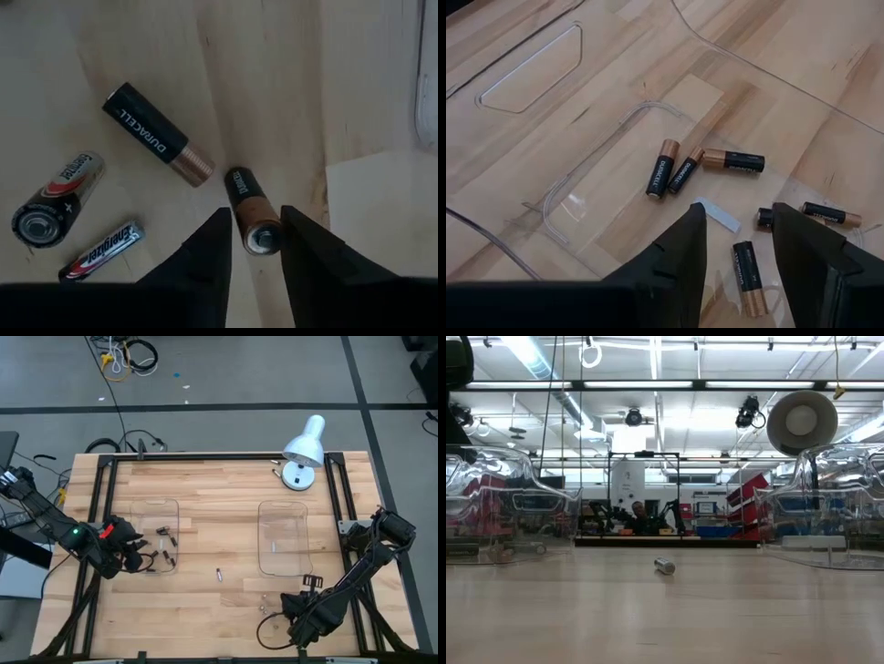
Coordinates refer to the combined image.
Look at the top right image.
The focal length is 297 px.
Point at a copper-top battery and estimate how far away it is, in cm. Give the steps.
Location: (746, 275)
Edges: (737, 282), (759, 277)
Size in pixels = sqrt((759 - 737)^2 + (282 - 277)^2) = 23 px
Real size ≈ 1.6 cm
Distance from the camera = focal length * real size / size in pixels = 297 * 1.6 / 23 = 20.7 cm
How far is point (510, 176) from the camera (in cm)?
23.9
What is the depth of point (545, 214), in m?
0.23
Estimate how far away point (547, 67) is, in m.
0.29
